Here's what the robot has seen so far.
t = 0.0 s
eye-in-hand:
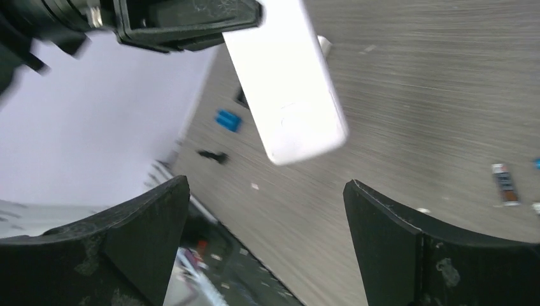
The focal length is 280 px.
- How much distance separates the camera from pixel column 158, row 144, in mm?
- Roughly 782 millimetres.
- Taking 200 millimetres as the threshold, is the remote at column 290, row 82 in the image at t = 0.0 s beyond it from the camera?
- No.
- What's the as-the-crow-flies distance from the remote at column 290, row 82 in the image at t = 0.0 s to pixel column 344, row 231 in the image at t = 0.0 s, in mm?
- Roughly 269 millimetres.
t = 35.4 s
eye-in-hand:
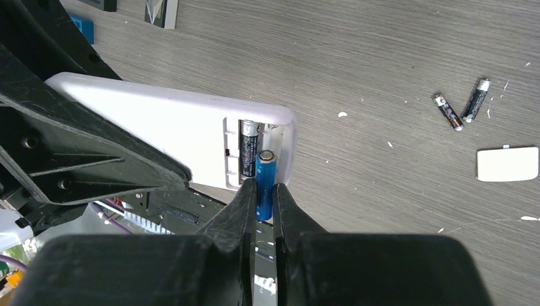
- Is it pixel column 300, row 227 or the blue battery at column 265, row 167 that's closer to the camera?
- Pixel column 300, row 227.
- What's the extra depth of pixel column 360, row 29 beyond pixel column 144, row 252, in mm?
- Roughly 251 millimetres.
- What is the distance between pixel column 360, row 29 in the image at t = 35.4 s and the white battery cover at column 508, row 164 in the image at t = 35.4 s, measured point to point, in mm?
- Roughly 206 millimetres.
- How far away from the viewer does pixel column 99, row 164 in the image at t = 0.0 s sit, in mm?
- Roughly 699 millimetres.
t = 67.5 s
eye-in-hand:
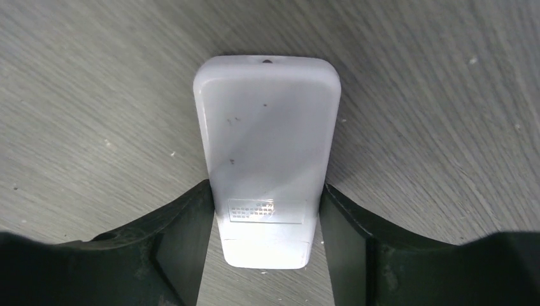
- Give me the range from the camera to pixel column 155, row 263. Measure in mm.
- Roughly 69 millimetres.
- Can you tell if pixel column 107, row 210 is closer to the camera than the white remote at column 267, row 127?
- No.
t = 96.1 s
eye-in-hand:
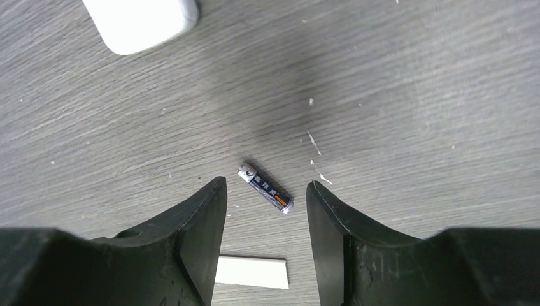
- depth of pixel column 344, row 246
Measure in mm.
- Roughly 73 millimetres.
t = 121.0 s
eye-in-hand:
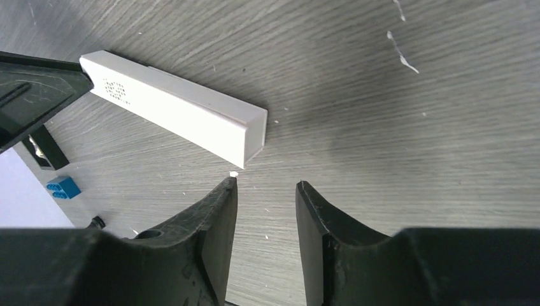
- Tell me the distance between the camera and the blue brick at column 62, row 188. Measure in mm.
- Roughly 433 millimetres.
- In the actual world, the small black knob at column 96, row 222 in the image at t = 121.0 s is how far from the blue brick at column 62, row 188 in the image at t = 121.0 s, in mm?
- Roughly 78 millimetres.
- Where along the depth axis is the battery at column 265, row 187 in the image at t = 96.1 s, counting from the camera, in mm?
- Roughly 178 millimetres.
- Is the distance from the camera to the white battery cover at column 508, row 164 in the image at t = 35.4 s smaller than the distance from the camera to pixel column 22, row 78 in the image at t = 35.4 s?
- No.
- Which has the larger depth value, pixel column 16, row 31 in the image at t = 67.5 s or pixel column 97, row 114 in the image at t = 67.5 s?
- Pixel column 97, row 114 in the image at t = 67.5 s.
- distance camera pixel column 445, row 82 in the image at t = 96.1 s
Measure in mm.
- Roughly 138 millimetres.
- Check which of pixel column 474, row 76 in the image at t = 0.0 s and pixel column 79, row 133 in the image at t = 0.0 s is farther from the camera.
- Pixel column 79, row 133 in the image at t = 0.0 s.
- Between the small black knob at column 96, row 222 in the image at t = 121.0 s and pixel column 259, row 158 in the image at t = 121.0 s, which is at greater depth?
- The small black knob at column 96, row 222 in the image at t = 121.0 s.
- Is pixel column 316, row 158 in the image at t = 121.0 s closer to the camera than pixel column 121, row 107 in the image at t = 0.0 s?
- Yes.
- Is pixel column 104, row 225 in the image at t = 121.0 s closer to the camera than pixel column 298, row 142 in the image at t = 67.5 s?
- No.
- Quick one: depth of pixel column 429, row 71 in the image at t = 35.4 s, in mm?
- Roughly 277 millimetres.
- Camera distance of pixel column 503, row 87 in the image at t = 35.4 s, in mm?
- Roughly 262 millimetres.
